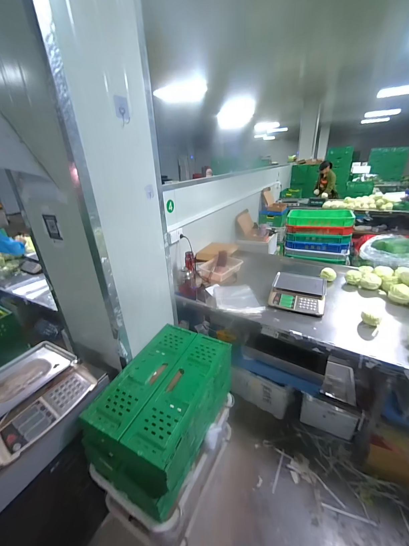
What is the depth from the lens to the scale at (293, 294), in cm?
166.8
